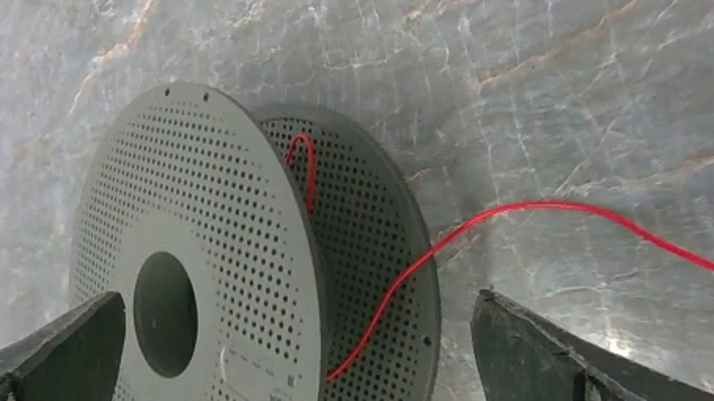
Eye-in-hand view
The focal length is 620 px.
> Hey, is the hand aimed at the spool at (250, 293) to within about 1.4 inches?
No
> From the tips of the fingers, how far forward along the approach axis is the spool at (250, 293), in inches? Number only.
1.7
